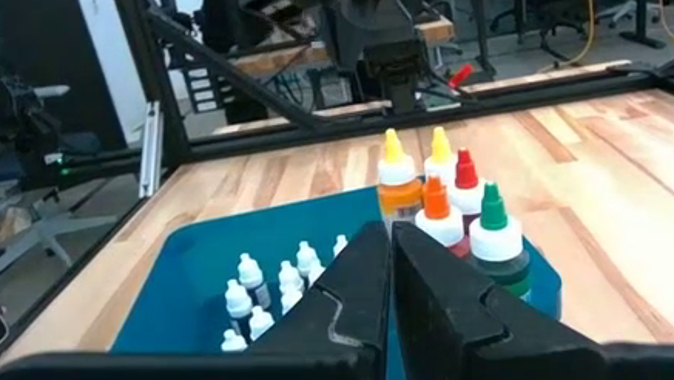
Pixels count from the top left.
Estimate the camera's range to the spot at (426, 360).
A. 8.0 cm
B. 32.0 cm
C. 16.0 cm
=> A.
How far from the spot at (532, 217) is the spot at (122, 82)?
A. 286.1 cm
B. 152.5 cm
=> A.
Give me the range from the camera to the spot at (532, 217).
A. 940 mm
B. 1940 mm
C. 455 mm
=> C.
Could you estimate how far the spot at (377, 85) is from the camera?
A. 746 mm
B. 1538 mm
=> A.
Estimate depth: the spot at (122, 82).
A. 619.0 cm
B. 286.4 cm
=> B.
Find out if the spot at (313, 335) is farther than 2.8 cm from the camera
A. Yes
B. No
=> A.
